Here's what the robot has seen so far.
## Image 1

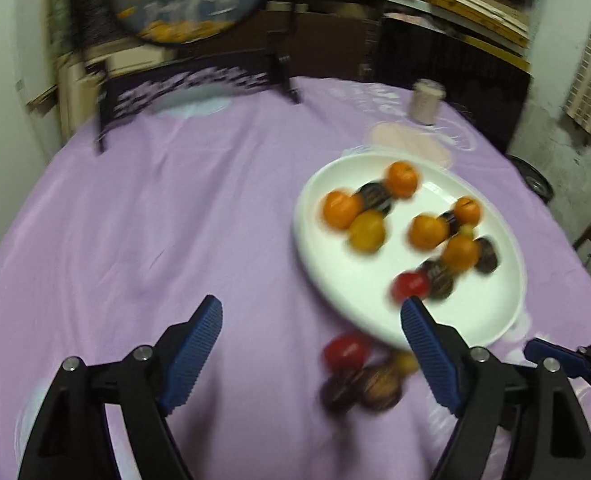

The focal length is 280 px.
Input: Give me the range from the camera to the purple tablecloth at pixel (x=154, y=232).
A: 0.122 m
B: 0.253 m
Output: B
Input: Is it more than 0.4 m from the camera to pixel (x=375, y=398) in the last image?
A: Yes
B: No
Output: B
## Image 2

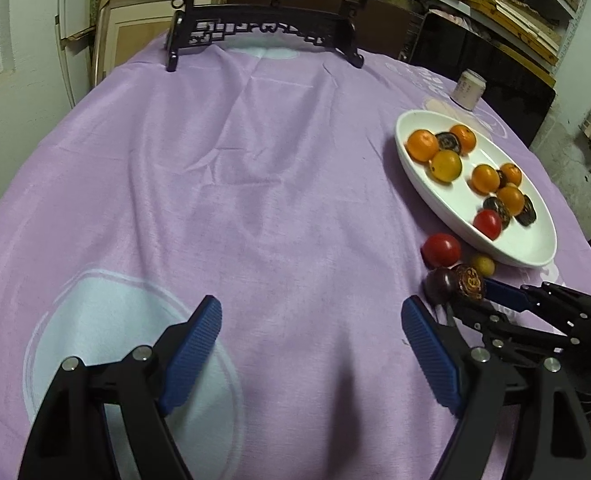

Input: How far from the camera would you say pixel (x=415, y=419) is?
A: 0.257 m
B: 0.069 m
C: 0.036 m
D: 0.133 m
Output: D
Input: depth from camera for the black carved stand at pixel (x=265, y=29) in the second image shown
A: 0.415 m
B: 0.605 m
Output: A
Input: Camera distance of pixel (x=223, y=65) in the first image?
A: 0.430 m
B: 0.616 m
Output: A
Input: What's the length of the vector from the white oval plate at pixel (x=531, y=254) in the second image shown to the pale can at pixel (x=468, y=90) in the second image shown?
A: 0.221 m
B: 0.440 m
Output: B
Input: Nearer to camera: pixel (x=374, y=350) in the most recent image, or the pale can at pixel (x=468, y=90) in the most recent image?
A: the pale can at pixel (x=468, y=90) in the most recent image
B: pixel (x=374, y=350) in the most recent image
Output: B
